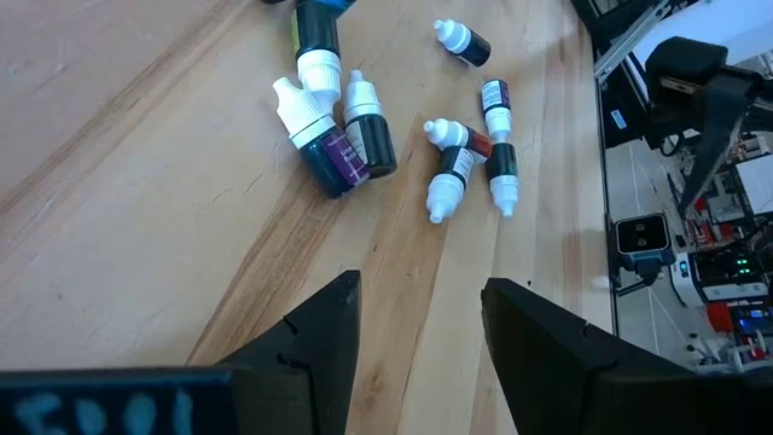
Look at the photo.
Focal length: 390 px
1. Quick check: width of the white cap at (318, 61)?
Close to 12mm.
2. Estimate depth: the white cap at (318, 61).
About 126mm.
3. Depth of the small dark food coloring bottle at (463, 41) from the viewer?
195mm, roughly.
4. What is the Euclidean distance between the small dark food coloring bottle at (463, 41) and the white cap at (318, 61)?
Close to 99mm.
